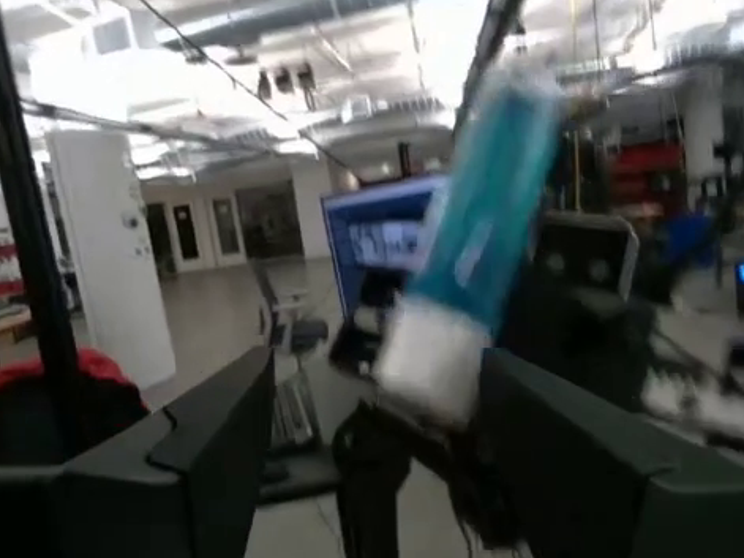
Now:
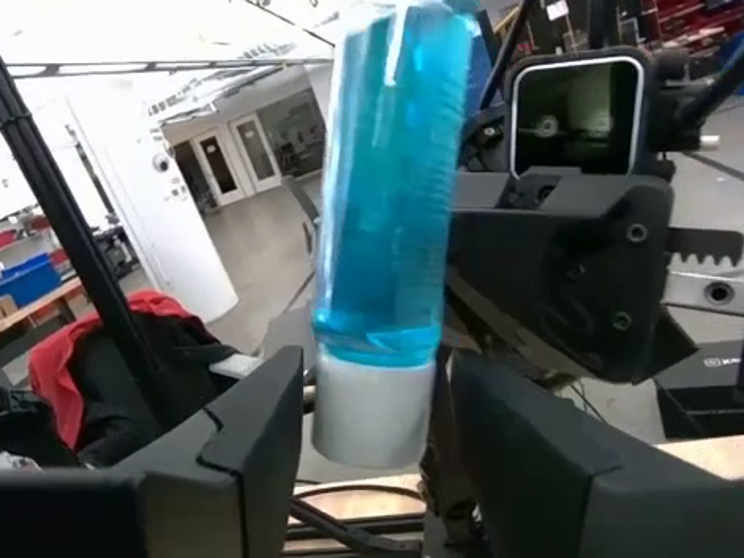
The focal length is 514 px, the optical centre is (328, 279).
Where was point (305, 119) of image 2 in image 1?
[279, 207]
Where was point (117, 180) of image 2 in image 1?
[81, 226]
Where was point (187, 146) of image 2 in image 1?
[159, 208]
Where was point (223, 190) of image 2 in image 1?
[185, 257]
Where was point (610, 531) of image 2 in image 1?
on the gripper
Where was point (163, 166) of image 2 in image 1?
[132, 223]
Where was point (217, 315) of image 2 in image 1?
[150, 383]
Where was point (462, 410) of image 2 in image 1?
on the gripper
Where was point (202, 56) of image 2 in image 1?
[196, 130]
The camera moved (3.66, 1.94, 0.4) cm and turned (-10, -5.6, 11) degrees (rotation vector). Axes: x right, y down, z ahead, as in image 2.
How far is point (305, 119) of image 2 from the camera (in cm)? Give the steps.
Same point in image 1: (279, 207)
Lens distortion: small
With the camera's turn undone = (279, 207) rotated by (10, 5.6, -11) degrees = (306, 120)
Parallax in x = 306 − 305 = 1 px, too small to triangulate
Depth by eye ≈ 610.9 cm
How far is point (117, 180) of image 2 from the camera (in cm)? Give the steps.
Same point in image 1: (81, 226)
Lens distortion: small
With the camera's turn undone = (81, 226) rotated by (10, 5.6, -11) degrees = (121, 181)
Parallax in x = 121 − 117 = 4 px, too small to triangulate
Depth by eye ≈ 428.6 cm
